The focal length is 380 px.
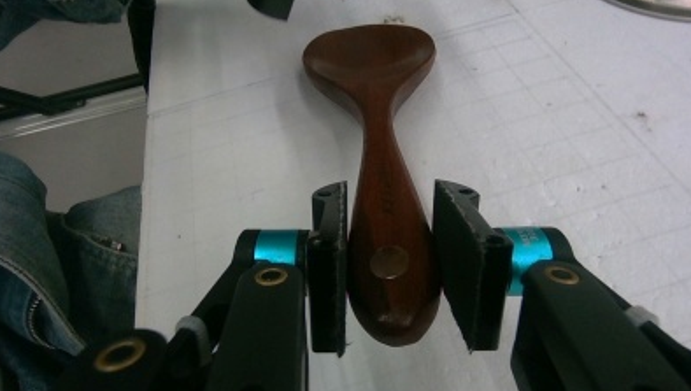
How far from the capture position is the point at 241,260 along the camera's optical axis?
75 millimetres

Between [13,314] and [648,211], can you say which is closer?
[648,211]

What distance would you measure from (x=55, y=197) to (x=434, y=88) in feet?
4.100

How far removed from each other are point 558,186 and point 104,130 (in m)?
1.382

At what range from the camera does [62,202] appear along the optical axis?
1.085m

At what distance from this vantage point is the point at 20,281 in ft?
0.761

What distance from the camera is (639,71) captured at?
206mm

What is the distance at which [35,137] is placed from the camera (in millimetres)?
1262

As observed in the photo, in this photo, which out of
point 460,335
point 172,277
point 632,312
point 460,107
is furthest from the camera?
point 460,107

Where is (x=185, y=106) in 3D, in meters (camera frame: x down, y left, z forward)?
(-0.056, 0.100, 0.239)

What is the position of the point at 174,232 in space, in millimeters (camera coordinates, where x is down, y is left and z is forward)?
(18, 84, 188)

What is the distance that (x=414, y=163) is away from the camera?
0.191m

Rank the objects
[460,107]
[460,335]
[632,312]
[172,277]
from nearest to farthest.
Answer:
[632,312]
[460,335]
[172,277]
[460,107]

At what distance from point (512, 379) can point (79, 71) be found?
1737 mm

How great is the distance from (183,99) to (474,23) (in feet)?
0.634

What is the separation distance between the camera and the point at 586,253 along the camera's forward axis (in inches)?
6.09

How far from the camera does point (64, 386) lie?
47 millimetres

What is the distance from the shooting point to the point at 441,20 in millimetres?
252

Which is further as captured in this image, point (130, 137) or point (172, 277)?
point (130, 137)

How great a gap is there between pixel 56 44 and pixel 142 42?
166.7 centimetres

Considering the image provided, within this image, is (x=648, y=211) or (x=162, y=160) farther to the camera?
(x=162, y=160)

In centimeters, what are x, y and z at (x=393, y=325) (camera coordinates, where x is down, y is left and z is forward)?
(2.6, -1.0, 7.6)

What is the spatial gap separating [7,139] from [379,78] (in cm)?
158.0
